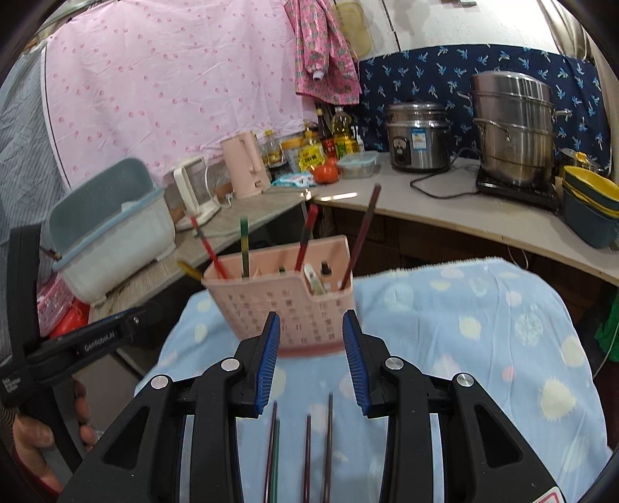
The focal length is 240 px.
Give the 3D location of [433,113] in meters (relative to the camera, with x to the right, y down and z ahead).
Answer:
(0.419, -0.502, 0.629)

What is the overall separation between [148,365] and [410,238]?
93.9 cm

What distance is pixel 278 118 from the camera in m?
1.017

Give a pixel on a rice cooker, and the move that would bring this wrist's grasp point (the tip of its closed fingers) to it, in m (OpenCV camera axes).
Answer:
[417,136], offset (0.359, -0.458, 0.548)

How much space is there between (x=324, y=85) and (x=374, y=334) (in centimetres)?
114.8

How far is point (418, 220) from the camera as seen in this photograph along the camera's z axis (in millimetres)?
537

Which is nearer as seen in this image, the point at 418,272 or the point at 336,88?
the point at 418,272

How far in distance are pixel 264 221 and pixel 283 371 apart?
17.19 inches

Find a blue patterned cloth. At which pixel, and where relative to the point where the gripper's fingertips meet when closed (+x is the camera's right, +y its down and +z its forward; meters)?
(464, 310), offset (0.221, 0.036, 0.165)

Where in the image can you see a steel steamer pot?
(510, 128)

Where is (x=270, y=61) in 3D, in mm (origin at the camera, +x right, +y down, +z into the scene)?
(-201, -970, 857)

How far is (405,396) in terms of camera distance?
60mm

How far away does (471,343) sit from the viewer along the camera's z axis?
254 mm

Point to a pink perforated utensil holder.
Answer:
(271, 306)

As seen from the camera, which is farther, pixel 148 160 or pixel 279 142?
pixel 279 142

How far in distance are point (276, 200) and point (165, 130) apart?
0.515m

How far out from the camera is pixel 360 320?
14.00 inches

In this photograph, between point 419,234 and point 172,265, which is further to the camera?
point 419,234

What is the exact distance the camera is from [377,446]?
19.5cm

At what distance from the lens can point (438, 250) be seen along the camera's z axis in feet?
2.074

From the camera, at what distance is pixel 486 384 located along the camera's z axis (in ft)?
0.664
